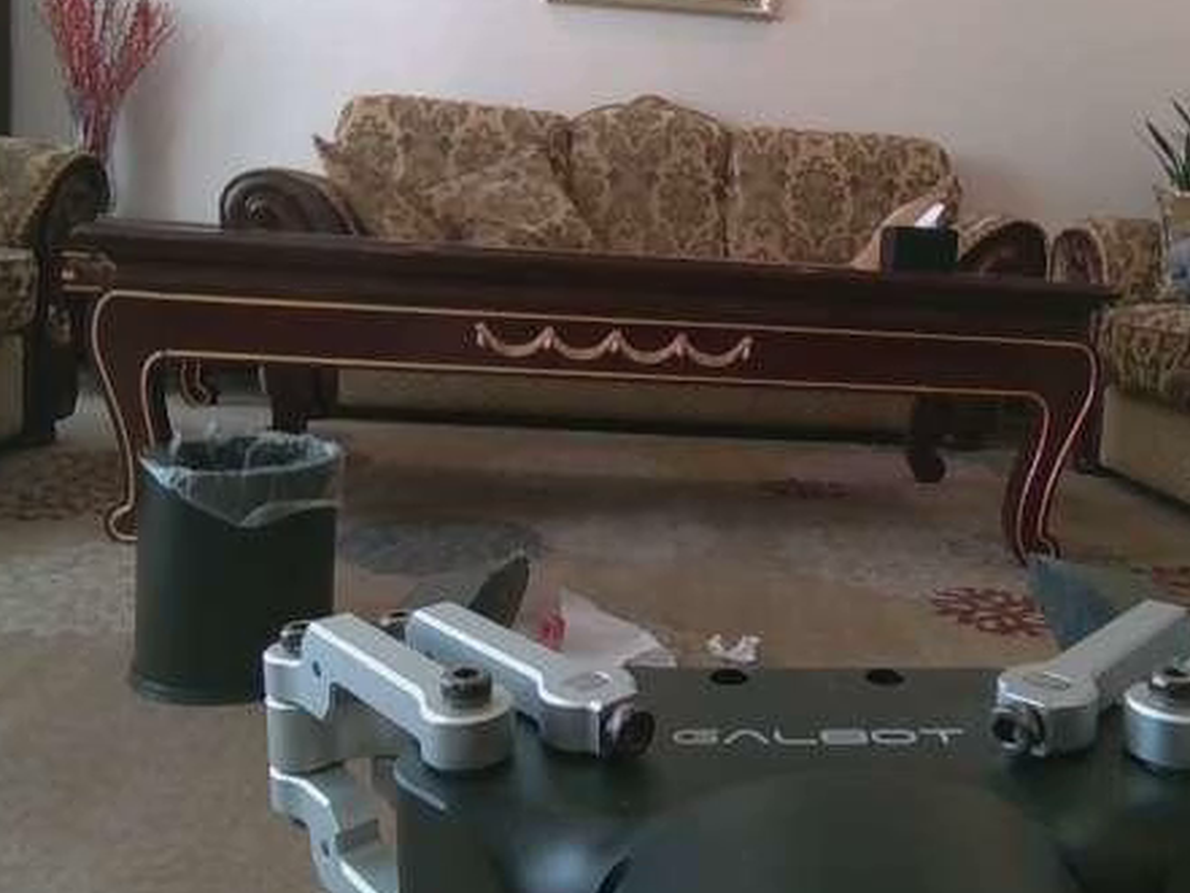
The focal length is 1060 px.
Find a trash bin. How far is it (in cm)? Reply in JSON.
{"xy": [236, 513], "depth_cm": 115.4}
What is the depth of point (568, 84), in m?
3.751
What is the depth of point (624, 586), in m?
1.651
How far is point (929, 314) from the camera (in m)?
1.797
